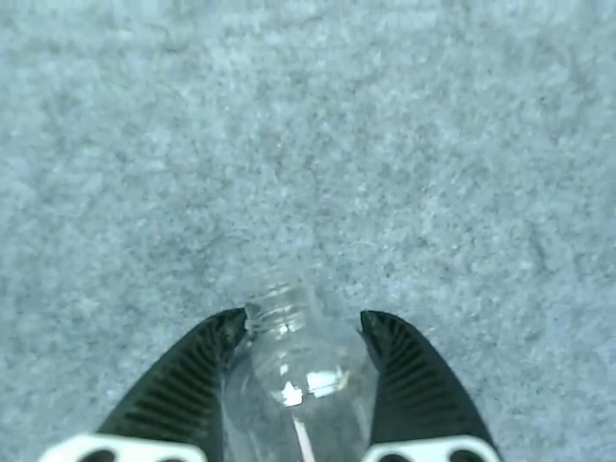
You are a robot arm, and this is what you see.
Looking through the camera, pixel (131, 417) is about 0.08 m away.
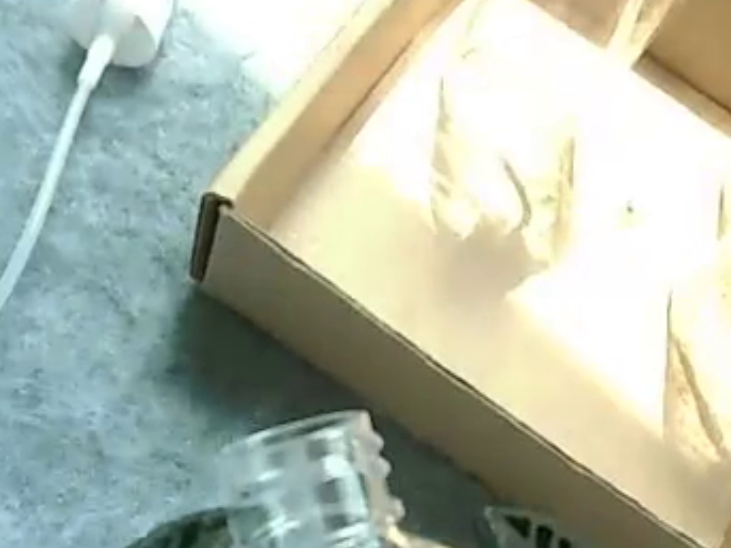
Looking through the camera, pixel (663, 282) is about 0.26 m away.
